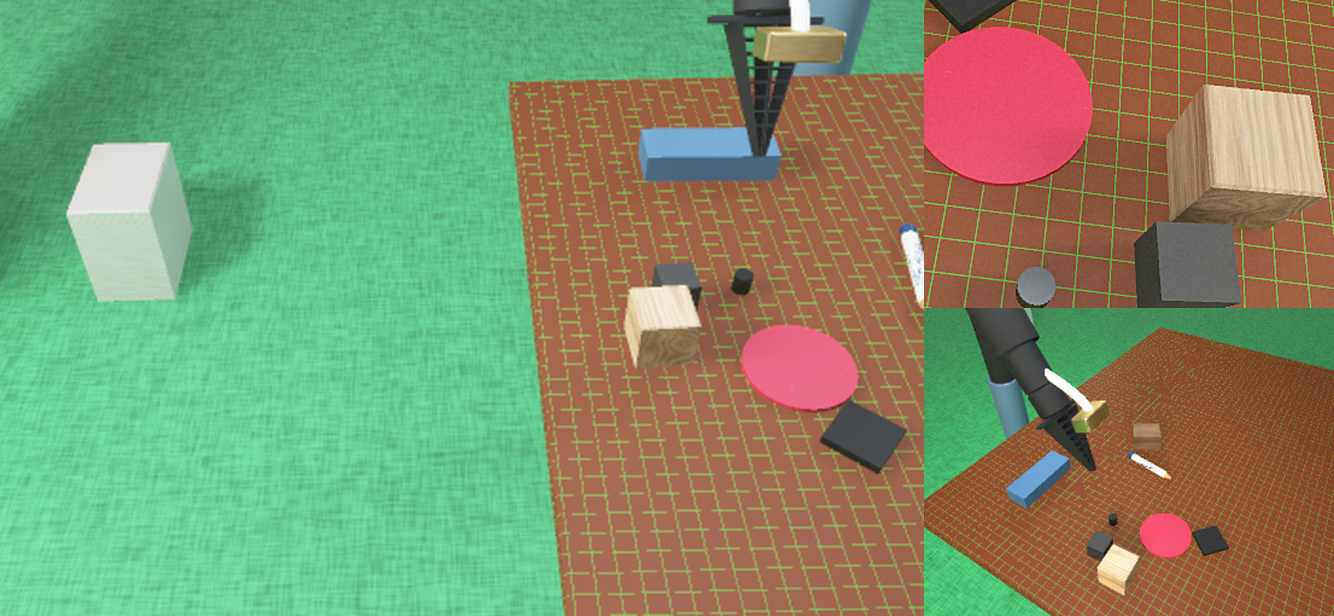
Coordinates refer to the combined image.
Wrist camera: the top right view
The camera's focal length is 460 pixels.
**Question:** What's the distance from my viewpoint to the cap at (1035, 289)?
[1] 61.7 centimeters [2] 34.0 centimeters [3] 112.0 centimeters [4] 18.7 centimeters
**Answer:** 4

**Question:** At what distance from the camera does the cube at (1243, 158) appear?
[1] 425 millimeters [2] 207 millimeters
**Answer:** 2

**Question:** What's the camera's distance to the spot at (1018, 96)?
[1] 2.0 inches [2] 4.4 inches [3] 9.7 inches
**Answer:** 3

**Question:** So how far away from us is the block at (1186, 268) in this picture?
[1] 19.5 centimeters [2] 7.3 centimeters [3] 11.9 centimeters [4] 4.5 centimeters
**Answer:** 1

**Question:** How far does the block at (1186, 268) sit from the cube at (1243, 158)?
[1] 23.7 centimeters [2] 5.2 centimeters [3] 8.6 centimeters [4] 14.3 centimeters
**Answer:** 2

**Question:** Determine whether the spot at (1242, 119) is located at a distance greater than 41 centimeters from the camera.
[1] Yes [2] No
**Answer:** 2

